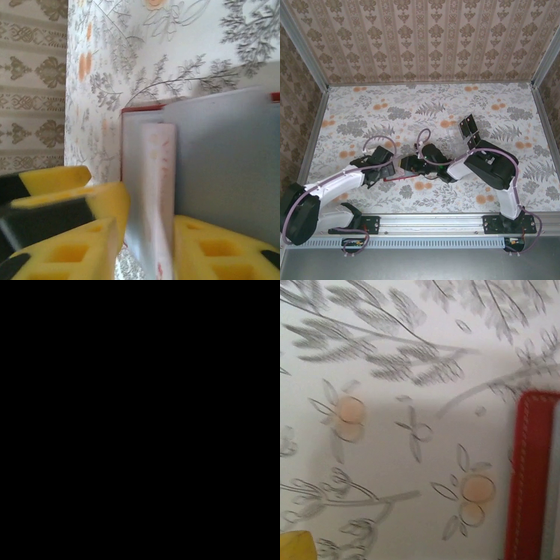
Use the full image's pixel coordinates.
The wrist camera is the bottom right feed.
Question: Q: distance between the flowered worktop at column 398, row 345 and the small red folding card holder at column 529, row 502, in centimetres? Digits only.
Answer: 7.9

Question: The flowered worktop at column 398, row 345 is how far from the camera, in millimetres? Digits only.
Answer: 117

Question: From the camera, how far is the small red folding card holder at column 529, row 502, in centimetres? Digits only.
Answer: 10.7

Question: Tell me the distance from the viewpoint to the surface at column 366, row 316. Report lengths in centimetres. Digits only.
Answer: 11.9

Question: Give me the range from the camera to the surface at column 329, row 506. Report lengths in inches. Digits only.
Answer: 4.6

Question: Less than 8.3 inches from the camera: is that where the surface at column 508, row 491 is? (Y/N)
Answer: Y

